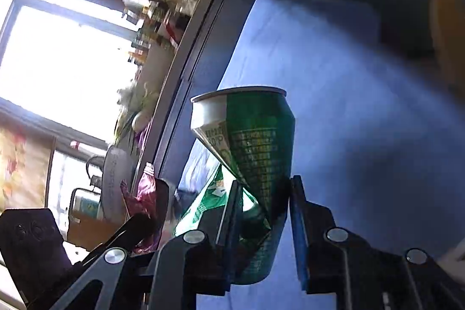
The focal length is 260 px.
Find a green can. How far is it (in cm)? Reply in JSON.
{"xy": [246, 126], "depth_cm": 12.5}
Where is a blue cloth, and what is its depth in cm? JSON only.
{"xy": [407, 167], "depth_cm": 11.2}
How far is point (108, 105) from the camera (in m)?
1.339
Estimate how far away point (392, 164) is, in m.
0.121
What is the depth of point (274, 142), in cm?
12.7
